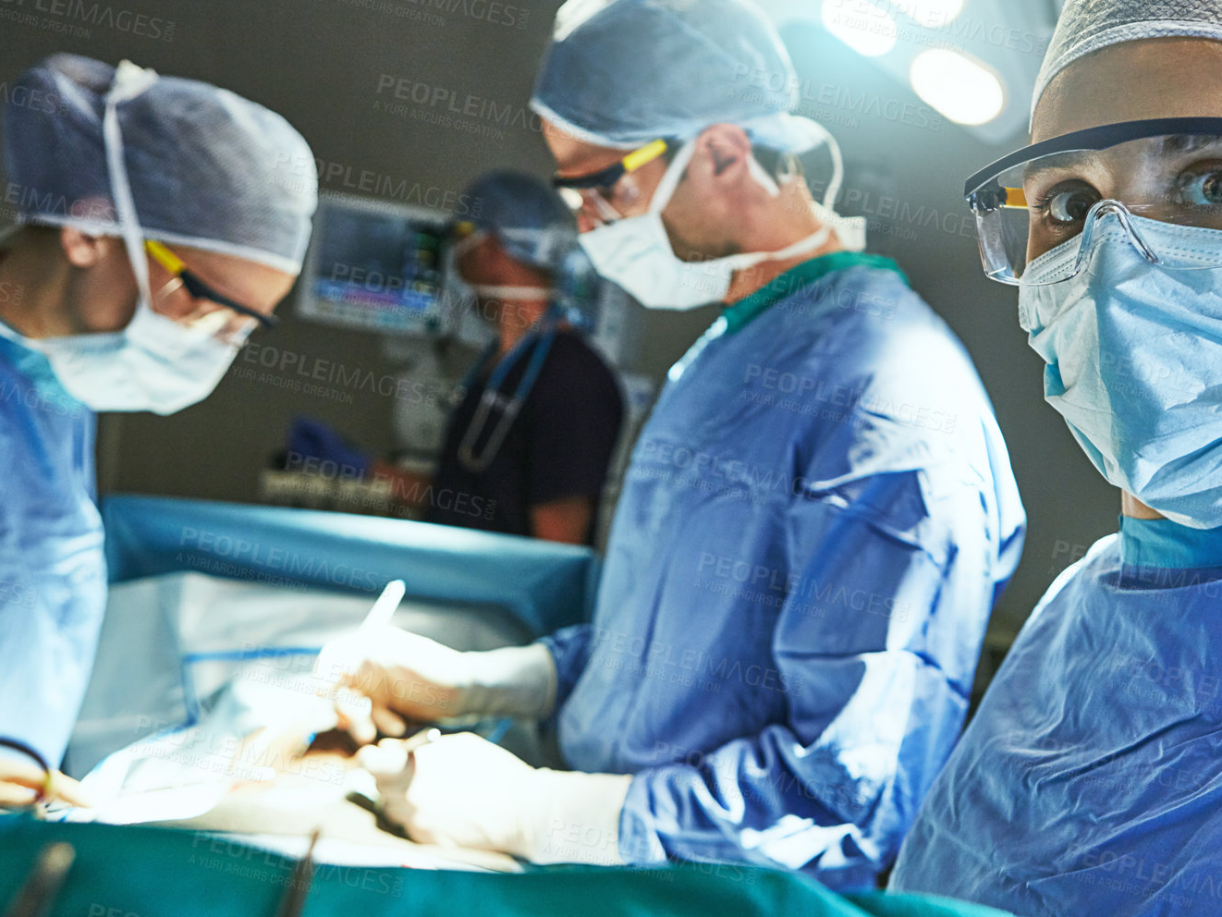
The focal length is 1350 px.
What's the camera's distance to the blue surgical cap at (166, 161)?

0.975 m

distance camera the white latex glove at (495, 799)

0.889 m

Looking at this photo, what's the depth of the surface at (905, 445)?

0.884 m

How far do you reckon the surface at (81, 379) is from the blue surgical cap at (166, 161)?

0.172 m

Guess how far the surface at (472, 695) is from the lens.

1.046 m

Please tell me the depth of the surface at (874, 384) as seen from the camera.

0.919 m

How far do you reckon the surface at (874, 384) is from the white latex glove at (495, 799)?

0.374 m

From the camera, how far is the surface at (81, 379)?

0.997 m

